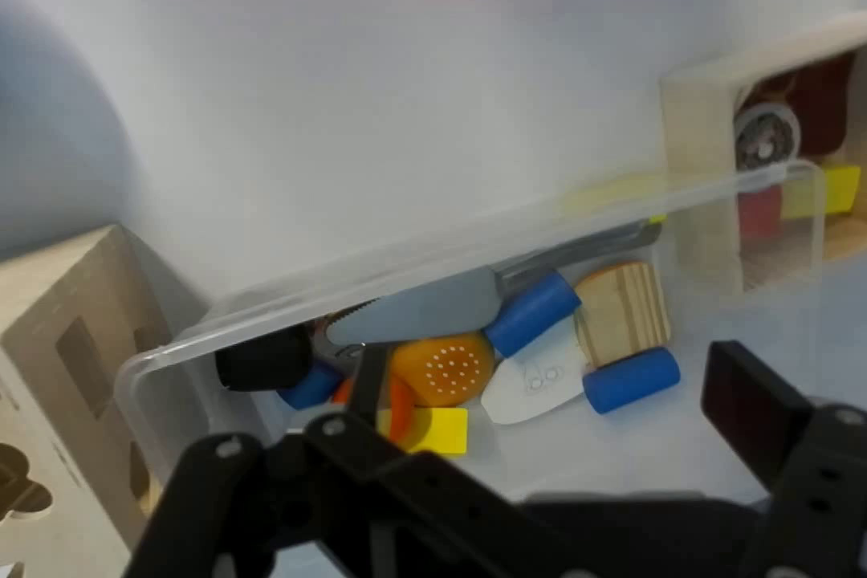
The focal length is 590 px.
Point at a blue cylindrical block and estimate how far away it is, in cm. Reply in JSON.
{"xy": [638, 376], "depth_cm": 42.1}
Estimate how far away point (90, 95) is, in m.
0.302
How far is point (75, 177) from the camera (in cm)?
31.6
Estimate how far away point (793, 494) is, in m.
0.087
